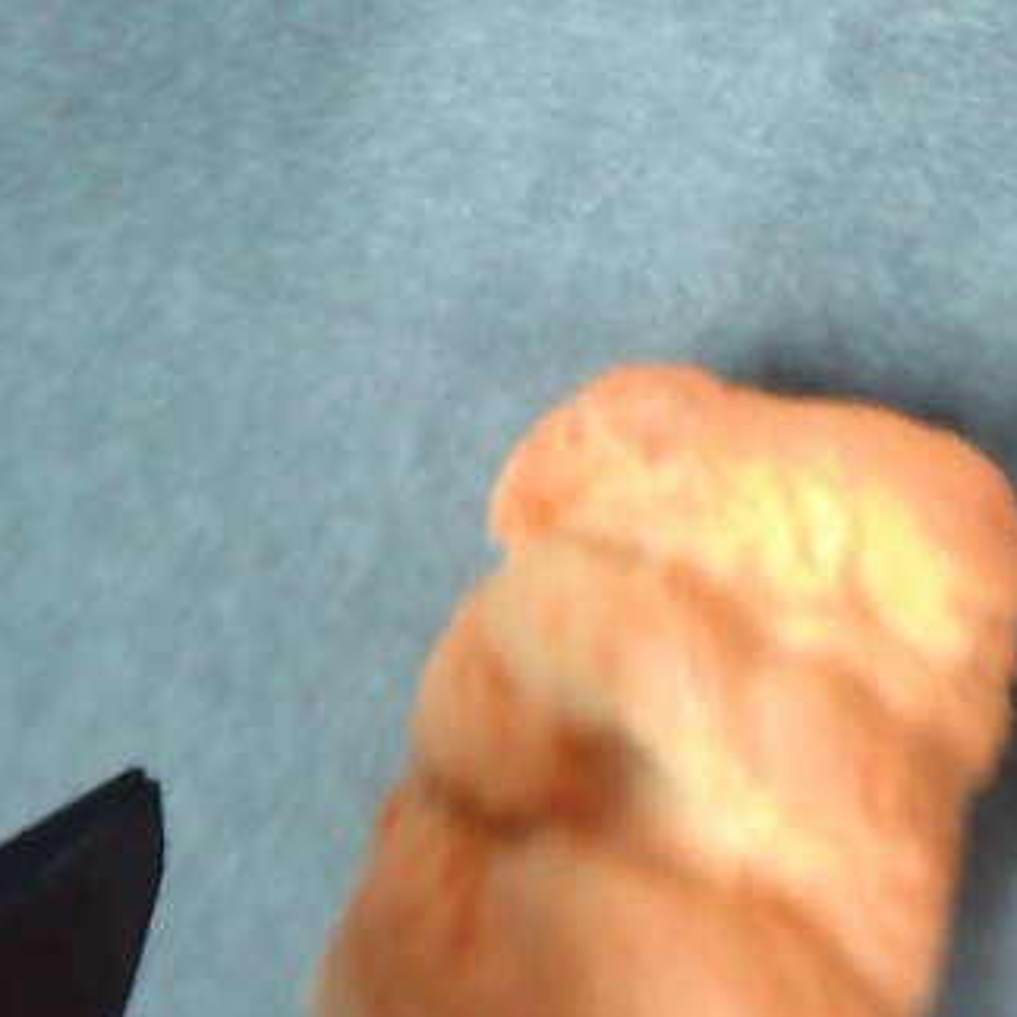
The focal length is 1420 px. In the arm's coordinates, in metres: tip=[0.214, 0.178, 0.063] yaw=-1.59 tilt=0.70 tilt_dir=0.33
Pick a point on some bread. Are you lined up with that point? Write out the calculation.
Bread: at (700, 791)
Spot straight below the gripper: (630, 815)
Gap right in the picture ≈ 0.006 m
Gap up in the picture ≈ 0.002 m
Picture right, in the arm's axes = (cos(yaw), sin(yaw)) = (cos(-1.59), sin(-1.59)) = (-0.019, -1.000)
Picture up, in the arm's axes = (-sin(yaw), cos(yaw)) = (1.000, -0.019)
Move = gap right * picture right + gap up * picture up = 0.006 * (-0.019, -1.000) + 0.002 * (1.000, -0.019) = (0.002, -0.006) m
Goal = tip + move = (0.214, 0.178) + (0.002, -0.006) = (0.216, 0.172) m
Distance to move = sqrt(0.002^2 + (-0.006)^2) = 0.006 m
Lined up (within 0.02 m)? 0.006 < 0.02, so yes
